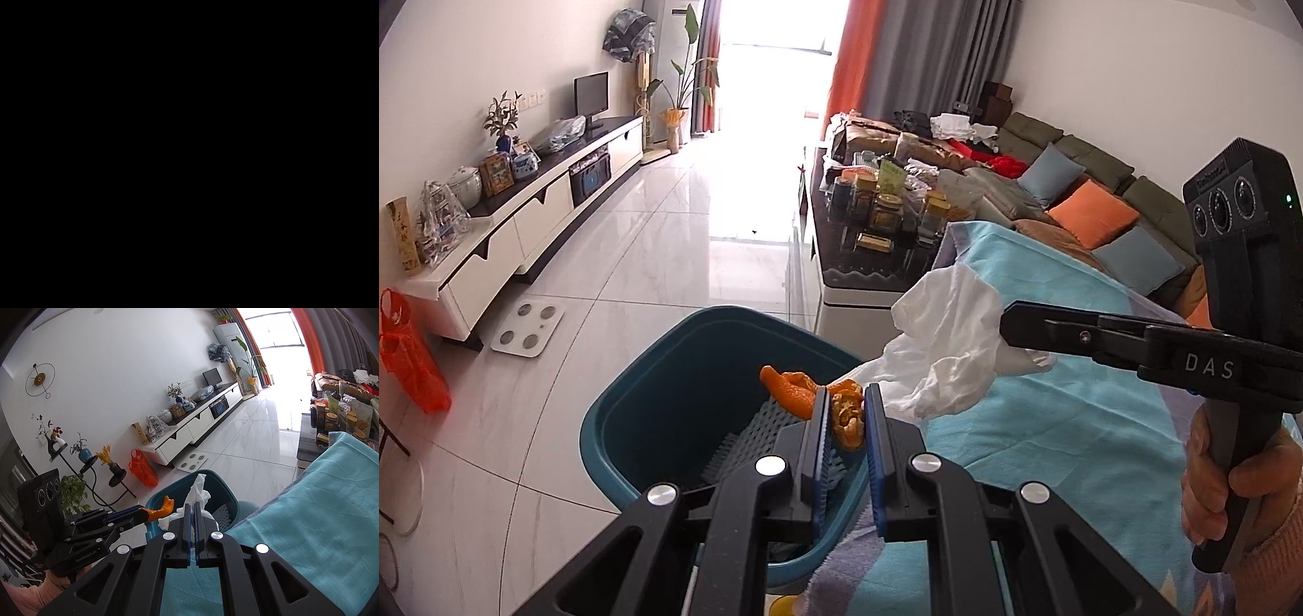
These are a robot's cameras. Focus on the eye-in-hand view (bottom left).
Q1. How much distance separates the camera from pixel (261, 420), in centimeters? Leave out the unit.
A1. 161.4

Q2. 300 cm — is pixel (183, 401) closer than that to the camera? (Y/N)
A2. Y

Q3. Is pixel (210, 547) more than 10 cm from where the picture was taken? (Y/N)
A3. N

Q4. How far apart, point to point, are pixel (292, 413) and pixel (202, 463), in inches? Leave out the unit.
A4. 54.3

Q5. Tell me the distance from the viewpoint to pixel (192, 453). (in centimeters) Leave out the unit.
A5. 167.0

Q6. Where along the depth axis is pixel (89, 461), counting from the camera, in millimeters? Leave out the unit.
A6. 1044

